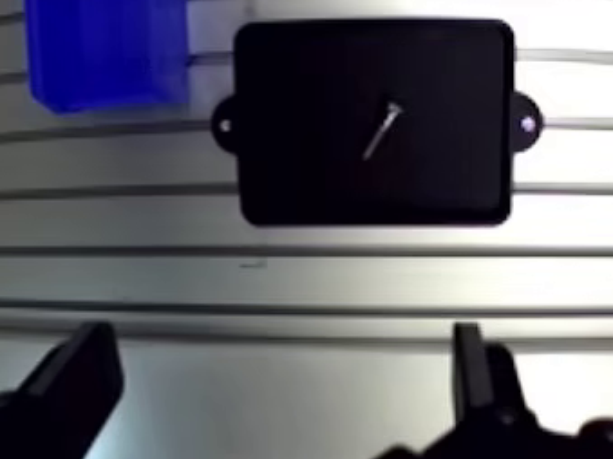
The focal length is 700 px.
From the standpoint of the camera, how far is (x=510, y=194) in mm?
480

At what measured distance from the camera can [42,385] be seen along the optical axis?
0.139 metres

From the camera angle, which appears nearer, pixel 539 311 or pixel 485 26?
pixel 485 26

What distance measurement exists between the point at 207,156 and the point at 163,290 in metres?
0.119

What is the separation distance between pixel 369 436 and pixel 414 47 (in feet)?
1.032

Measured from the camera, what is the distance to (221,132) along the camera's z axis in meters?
0.517

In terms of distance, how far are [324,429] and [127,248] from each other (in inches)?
8.78

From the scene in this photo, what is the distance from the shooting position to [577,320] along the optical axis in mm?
518

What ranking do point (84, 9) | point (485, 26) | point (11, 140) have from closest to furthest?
point (485, 26), point (84, 9), point (11, 140)

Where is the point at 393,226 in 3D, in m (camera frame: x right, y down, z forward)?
(0.065, -0.002, 0.519)

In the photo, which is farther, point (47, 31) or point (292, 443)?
point (292, 443)

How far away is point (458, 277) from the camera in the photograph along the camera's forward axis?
524 millimetres

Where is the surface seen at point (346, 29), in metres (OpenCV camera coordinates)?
(0.026, -0.143, 0.484)

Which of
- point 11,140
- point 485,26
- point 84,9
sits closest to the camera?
point 485,26

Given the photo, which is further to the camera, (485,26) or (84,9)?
(84,9)

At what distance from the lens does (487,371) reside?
0.138 m

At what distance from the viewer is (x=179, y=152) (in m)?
0.535

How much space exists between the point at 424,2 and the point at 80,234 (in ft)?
1.093

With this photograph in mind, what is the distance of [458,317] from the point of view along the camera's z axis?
0.533m

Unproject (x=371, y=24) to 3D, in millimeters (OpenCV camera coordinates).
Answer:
(44, -147, 479)

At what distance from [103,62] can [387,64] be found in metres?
0.223

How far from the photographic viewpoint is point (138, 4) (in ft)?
1.666

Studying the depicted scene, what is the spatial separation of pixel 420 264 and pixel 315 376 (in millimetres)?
126
